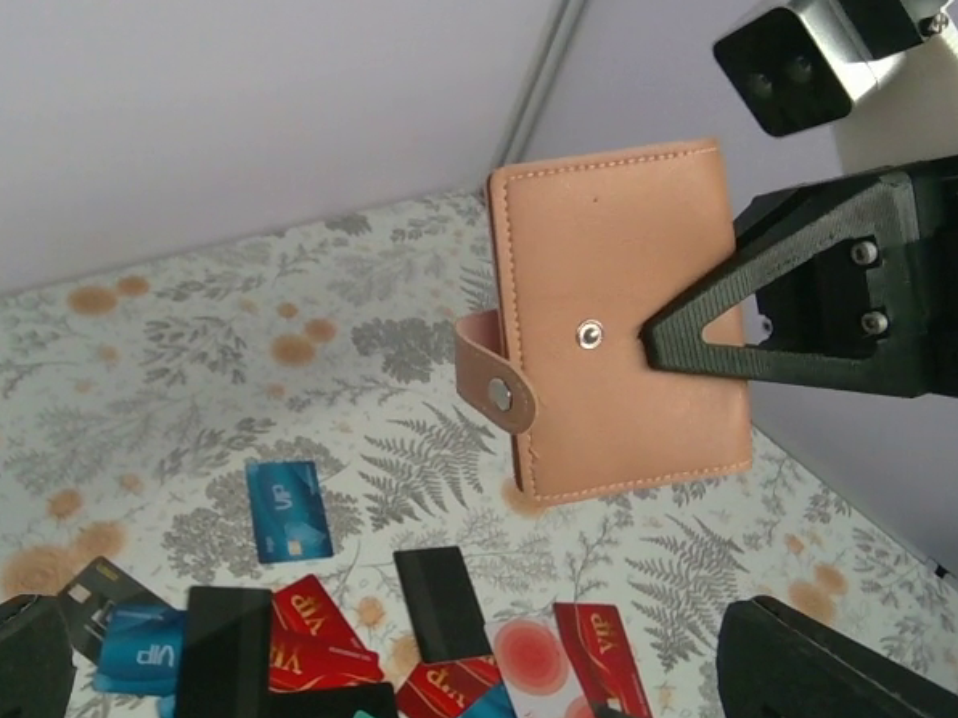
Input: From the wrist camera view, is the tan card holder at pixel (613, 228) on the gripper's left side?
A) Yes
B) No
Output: B) No
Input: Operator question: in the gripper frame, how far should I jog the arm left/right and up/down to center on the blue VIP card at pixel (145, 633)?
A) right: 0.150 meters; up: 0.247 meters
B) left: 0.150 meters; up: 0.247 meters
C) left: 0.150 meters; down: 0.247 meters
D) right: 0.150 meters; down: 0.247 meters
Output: C) left: 0.150 meters; down: 0.247 meters
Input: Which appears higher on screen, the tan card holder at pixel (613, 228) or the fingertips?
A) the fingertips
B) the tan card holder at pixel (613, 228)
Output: B) the tan card holder at pixel (613, 228)
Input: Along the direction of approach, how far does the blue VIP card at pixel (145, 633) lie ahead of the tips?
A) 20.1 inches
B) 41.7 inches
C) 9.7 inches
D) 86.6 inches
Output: C) 9.7 inches
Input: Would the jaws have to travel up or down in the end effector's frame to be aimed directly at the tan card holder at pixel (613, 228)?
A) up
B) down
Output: A) up
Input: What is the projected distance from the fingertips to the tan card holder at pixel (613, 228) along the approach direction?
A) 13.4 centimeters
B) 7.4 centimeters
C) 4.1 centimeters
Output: A) 13.4 centimeters
